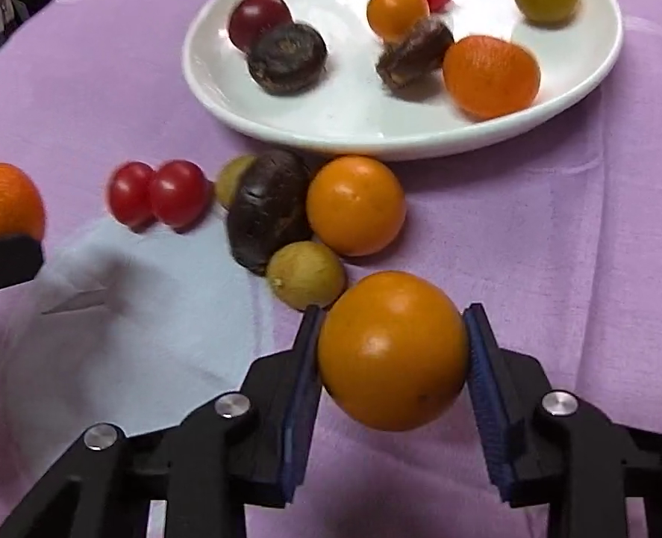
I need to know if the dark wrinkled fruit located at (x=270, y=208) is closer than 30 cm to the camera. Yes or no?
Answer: yes
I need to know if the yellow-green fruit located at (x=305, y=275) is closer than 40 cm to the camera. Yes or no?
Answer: yes
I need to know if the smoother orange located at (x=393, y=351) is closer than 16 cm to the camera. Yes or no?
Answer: yes
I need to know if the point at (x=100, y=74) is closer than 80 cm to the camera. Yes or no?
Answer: yes
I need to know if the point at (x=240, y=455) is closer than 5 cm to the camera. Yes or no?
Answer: no
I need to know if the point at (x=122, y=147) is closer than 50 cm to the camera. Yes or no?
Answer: yes
